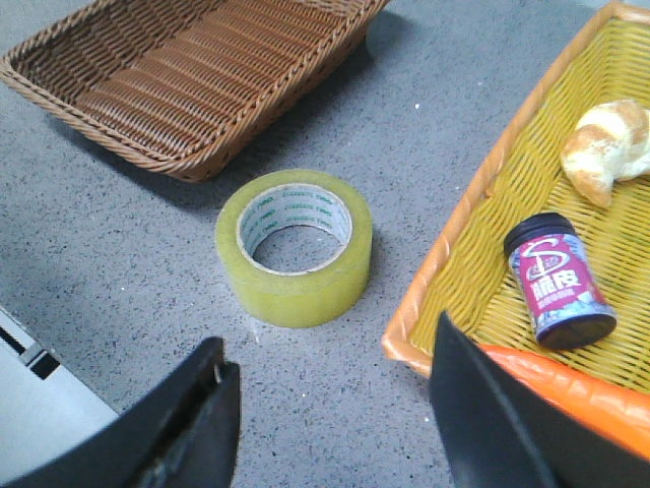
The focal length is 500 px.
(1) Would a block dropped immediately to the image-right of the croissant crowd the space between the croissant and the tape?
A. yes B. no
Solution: B
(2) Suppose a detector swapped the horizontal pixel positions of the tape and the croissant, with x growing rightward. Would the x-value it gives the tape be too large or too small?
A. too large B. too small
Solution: A
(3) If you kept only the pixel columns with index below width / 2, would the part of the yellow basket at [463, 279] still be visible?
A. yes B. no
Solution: B
